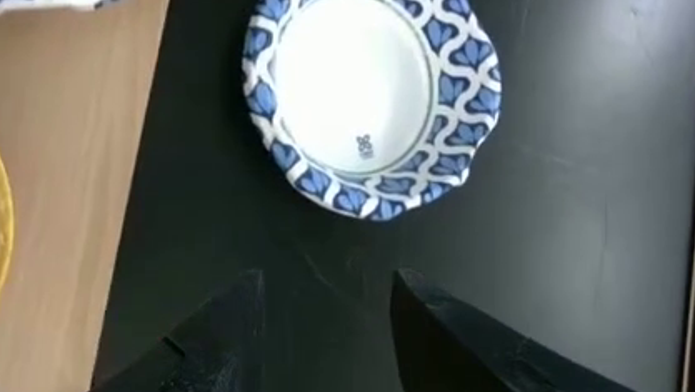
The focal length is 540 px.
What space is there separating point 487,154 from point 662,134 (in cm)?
19.9

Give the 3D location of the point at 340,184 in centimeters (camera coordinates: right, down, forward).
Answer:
(-0.5, -0.7, 35.0)

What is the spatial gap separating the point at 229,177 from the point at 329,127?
0.08 m

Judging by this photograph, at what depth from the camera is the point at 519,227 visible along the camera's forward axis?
45.8 cm

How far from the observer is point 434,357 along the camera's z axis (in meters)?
0.09

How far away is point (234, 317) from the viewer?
8.2cm

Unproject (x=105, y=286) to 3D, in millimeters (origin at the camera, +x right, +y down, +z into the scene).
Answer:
(-130, 48, 278)

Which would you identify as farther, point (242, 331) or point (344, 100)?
point (344, 100)

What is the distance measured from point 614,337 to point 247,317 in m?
0.50

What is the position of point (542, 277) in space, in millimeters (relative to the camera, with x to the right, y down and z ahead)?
(161, 68, 469)

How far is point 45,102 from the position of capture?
0.27m

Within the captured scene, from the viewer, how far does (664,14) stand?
1.745 ft

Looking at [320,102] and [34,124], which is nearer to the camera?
[34,124]

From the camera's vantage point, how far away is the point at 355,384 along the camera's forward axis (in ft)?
1.29

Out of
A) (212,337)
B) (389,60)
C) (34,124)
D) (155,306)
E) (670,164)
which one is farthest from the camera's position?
(670,164)

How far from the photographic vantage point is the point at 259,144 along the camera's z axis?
1.201 feet

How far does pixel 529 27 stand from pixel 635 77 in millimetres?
125

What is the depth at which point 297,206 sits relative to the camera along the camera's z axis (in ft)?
1.24

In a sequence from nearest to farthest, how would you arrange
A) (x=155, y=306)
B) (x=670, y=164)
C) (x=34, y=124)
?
(x=34, y=124) → (x=155, y=306) → (x=670, y=164)

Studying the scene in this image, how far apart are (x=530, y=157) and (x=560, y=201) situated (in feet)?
0.16

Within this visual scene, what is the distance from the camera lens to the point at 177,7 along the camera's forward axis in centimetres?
34.5

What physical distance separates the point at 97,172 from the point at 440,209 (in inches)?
9.96

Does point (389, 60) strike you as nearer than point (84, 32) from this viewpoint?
No
